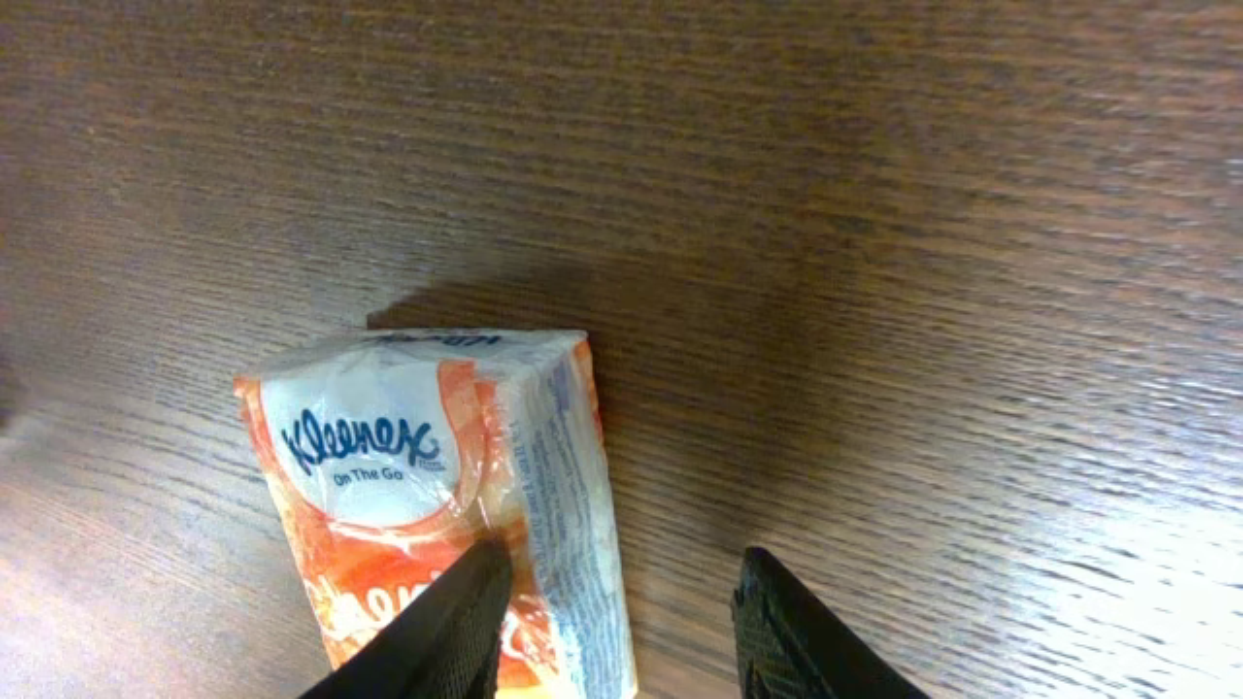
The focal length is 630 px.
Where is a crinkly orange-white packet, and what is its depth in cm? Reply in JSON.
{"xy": [430, 437], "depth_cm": 8.3}
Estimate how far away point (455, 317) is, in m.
0.110
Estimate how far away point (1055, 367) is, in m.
0.076
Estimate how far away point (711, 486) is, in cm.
10.1
